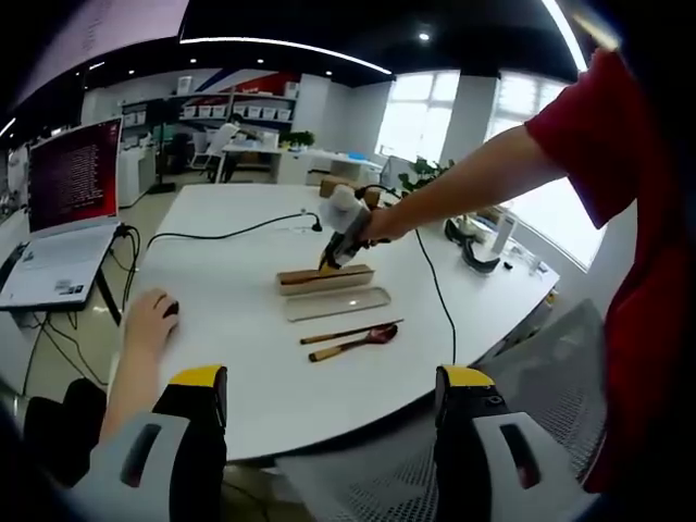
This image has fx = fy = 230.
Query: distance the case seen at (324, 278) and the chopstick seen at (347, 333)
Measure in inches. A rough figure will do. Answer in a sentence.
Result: distance from the case seen at (324, 278) to the chopstick seen at (347, 333) is roughly 6 inches
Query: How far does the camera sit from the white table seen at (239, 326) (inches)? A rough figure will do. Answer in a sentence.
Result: Along the camera's viewing axis, the white table seen at (239, 326) is 14 inches out.
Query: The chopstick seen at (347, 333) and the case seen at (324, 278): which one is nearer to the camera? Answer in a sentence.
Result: Checking the chopstick seen at (347, 333) against the case seen at (324, 278), the one with less depth is the chopstick.
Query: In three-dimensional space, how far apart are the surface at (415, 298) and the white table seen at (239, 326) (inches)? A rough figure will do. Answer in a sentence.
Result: A straight line from the surface at (415, 298) to the white table seen at (239, 326) would be 16 inches long.
